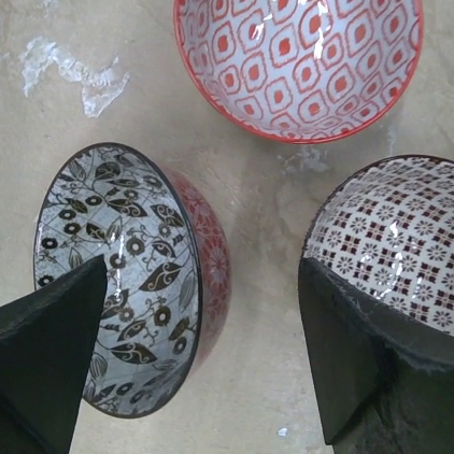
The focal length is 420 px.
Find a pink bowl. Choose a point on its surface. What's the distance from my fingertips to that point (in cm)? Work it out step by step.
Where the fingertips would meet: at (201, 270), depth: about 14.8 cm
Pink bowl: at (299, 29), depth: about 23.5 cm
Ahead = object depth - fingertip depth = 23.5 - 14.8 = 8.7 cm
Right of the fingertips: about 5.0 cm
Down from the fingertips: about -12.1 cm
Straight-line distance = sqrt(ahead^2 + right^2 + down^2) = sqrt(8.7^2 + 5.0^2 + (-12.1)^2) = 15.7 cm
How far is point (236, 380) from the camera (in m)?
0.24
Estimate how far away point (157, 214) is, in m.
0.23
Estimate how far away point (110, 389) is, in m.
0.19
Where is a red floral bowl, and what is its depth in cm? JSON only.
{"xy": [113, 206], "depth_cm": 22.8}
